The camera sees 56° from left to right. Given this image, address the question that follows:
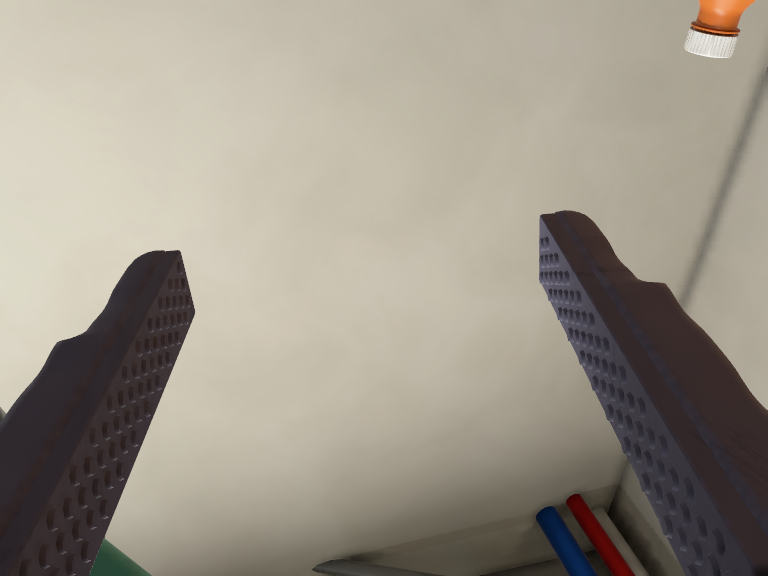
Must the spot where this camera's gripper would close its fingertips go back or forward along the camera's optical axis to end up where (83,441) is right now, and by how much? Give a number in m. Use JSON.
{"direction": "back", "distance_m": 0.062}

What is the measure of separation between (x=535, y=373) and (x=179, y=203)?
949mm

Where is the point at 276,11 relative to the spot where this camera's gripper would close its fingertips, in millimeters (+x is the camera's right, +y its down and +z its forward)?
(-165, -431, 979)

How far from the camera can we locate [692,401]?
9.9 centimetres

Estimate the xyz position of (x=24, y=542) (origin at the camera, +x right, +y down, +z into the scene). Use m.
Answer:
(-0.043, 0.031, 0.088)

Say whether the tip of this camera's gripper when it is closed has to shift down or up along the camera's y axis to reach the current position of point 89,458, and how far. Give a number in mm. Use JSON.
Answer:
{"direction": "down", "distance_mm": 30}

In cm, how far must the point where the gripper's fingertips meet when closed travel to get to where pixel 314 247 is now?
123.6

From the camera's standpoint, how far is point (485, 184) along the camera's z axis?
4.707 ft

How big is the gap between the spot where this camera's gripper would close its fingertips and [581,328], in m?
0.054

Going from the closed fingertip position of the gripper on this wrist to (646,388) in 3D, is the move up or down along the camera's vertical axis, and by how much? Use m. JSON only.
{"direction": "down", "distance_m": 0.020}

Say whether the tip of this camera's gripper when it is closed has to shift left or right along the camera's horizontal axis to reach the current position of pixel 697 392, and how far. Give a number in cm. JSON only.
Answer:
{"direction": "right", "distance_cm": 4.8}

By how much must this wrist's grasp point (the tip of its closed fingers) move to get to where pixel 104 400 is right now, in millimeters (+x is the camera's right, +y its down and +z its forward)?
(-39, 23, -53)

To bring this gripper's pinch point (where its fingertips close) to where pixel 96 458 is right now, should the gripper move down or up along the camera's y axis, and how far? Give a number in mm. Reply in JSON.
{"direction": "down", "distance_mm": 31}

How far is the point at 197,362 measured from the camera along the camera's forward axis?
57.29 inches

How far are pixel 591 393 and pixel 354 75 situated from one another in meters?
1.067

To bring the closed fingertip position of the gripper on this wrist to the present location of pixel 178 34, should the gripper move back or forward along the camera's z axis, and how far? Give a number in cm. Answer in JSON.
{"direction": "forward", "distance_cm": 95.4}

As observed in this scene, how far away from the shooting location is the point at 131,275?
0.501 feet

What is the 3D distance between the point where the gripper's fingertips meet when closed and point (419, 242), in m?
1.298

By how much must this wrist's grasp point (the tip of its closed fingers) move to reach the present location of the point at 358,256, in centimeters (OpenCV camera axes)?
(-4.6, -5.7, 126.7)

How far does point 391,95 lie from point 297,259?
1.169 ft
